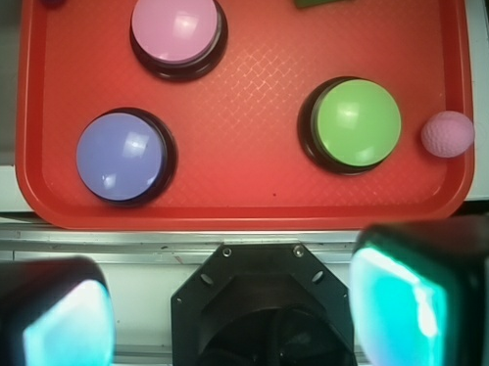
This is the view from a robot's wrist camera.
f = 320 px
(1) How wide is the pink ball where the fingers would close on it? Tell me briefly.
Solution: Around 4.2 centimetres across.
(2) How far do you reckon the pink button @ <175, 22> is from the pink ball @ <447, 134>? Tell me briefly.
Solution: Roughly 24.6 centimetres in a straight line.
